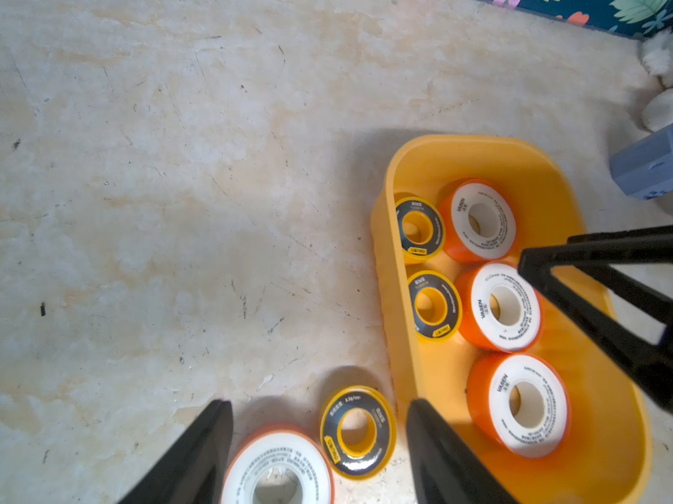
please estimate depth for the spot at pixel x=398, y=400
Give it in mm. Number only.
206
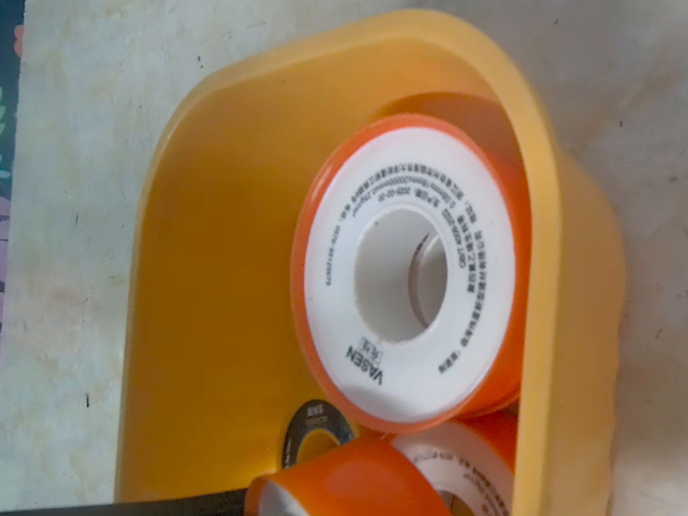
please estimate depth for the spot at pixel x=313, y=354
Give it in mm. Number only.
148
